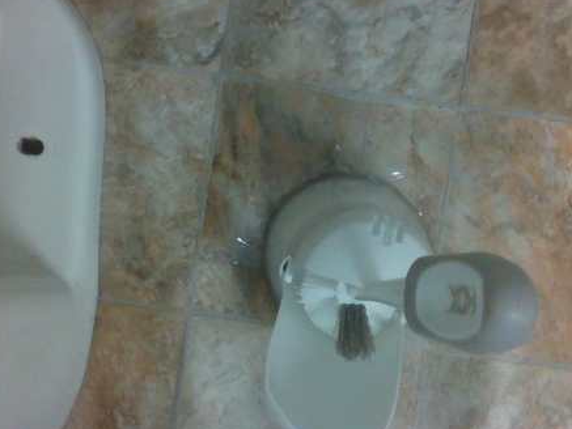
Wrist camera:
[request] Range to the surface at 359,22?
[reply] 0.633 meters
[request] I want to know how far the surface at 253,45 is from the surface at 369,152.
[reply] 0.129 meters
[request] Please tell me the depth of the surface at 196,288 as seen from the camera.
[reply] 0.652 meters
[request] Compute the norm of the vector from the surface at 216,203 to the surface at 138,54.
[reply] 0.138 meters
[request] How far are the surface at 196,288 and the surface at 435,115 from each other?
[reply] 0.239 meters
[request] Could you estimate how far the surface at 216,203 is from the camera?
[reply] 0.652 meters
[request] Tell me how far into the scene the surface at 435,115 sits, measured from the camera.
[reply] 0.644 meters
